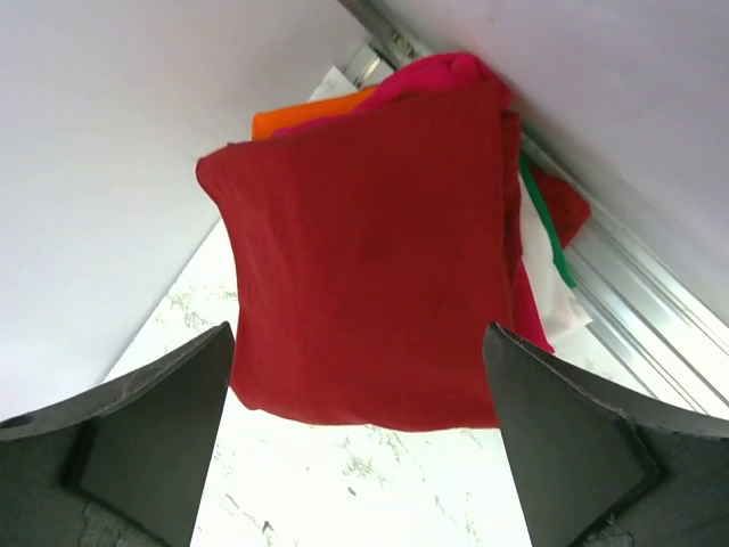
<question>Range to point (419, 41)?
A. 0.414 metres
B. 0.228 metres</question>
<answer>A</answer>
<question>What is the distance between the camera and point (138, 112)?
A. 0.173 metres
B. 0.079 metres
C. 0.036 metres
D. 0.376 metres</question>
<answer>D</answer>
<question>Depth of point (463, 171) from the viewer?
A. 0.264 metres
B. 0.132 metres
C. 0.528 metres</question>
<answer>A</answer>
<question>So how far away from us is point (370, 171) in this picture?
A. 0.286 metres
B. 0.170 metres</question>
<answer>A</answer>
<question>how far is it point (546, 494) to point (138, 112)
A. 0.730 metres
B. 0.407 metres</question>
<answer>B</answer>
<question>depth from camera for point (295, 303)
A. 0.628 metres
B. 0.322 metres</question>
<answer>B</answer>
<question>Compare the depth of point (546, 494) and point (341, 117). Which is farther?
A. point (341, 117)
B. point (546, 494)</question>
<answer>A</answer>
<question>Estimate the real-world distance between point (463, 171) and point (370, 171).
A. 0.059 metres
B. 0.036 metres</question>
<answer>A</answer>
